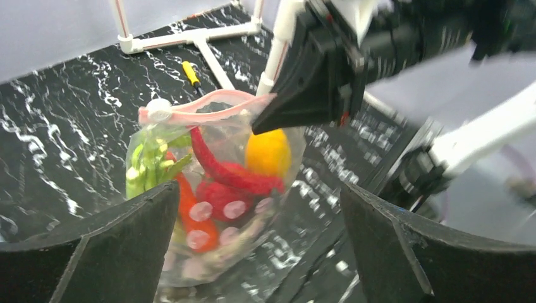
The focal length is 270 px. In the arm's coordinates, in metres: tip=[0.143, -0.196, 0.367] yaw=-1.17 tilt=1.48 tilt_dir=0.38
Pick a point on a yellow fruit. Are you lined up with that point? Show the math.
Yellow fruit: pixel (268, 157)
Where the gripper would land if it went straight down: (222, 289)
Error right in the picture: about 0.031 m
Error up in the picture: about 0.102 m
Picture right, in the arm's axes = (cos(yaw), sin(yaw)) = (cos(-1.17), sin(-1.17)) = (0.390, -0.921)
Picture up, in the arm's axes = (-sin(yaw), cos(yaw)) = (0.921, 0.390)
Move = error right * picture right + error up * picture up = 0.031 * (0.390, -0.921) + 0.102 * (0.921, 0.390) = (0.106, 0.011) m
Target = tip + move = (0.143, -0.196) + (0.106, 0.011) = (0.249, -0.185) m
Distance to move = sqrt(0.106^2 + 0.011^2) = 0.107 m
Lined up (within 0.02 m)? 0.107 >= 0.02, so no
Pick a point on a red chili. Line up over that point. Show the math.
Red chili: pixel (255, 183)
Where the gripper would land if it went straight down: (222, 289)
Error right in the picture: about 0.019 m
Error up in the picture: about 0.078 m
Picture right, in the arm's axes = (cos(yaw), sin(yaw)) = (cos(-1.17), sin(-1.17)) = (0.390, -0.921)
Picture up, in the arm's axes = (-sin(yaw), cos(yaw)) = (0.921, 0.390)
Move = error right * picture right + error up * picture up = 0.019 * (0.390, -0.921) + 0.078 * (0.921, 0.390) = (0.079, 0.013) m
Target = tip + move = (0.143, -0.196) + (0.079, 0.013) = (0.222, -0.183) m
Distance to move = sqrt(0.079^2 + 0.013^2) = 0.080 m
Lined up to begin with (within 0.02 m)? 0.080 >= 0.02, so no
